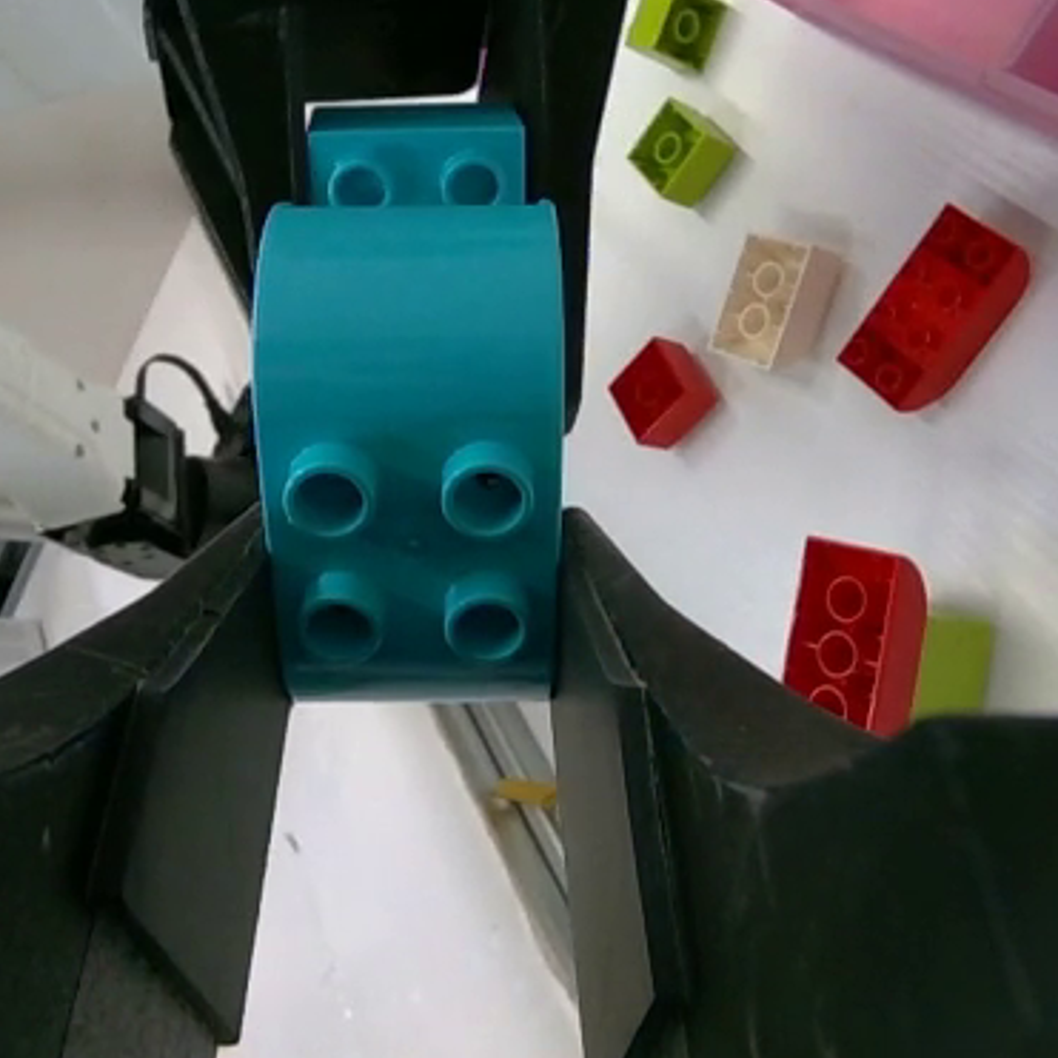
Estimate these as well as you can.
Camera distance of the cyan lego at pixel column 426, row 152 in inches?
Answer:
6 in
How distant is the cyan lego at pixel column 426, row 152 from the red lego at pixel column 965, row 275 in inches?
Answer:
10 in
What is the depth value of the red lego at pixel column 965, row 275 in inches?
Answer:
14 in
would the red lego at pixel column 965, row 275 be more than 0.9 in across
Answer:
yes
